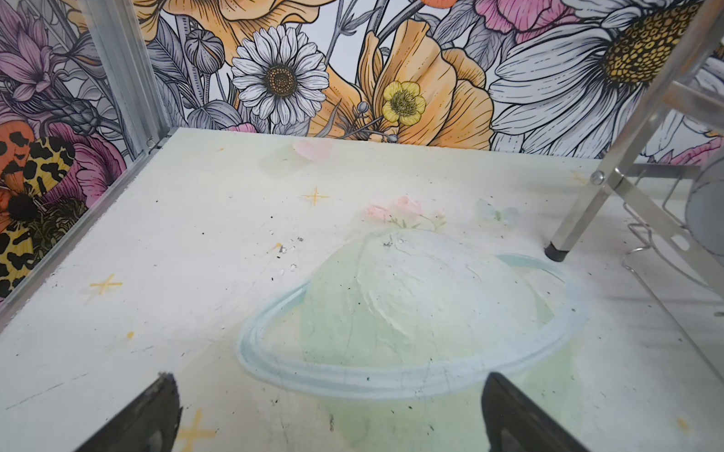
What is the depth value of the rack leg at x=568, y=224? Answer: approximately 283 millimetres
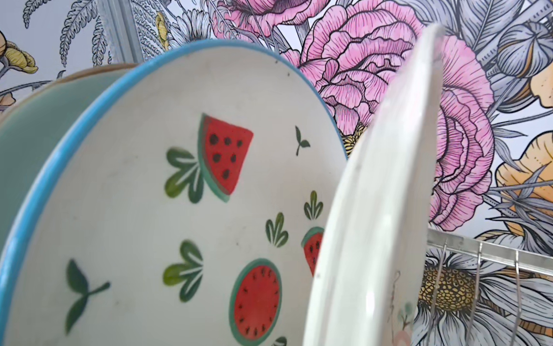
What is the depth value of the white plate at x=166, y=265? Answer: approximately 116 millimetres
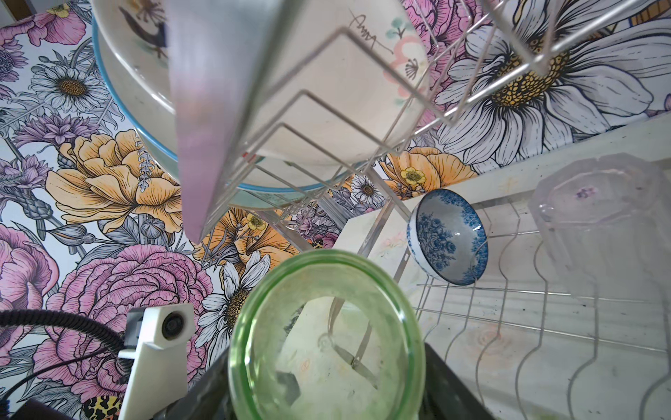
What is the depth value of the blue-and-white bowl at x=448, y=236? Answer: approximately 347 millimetres
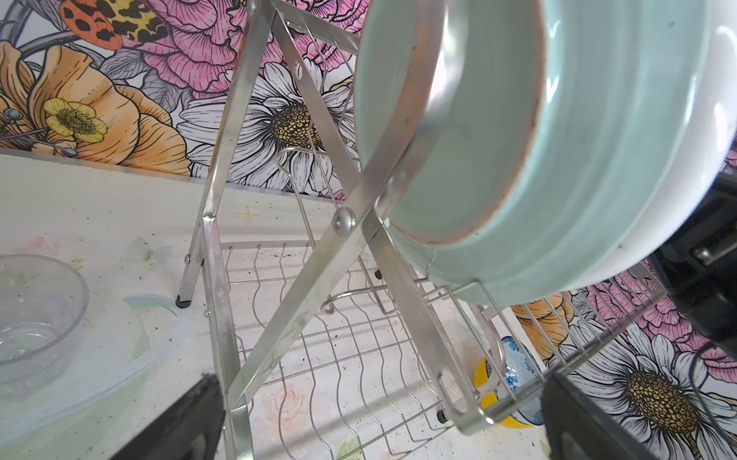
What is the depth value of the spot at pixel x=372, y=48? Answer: approximately 185 millimetres
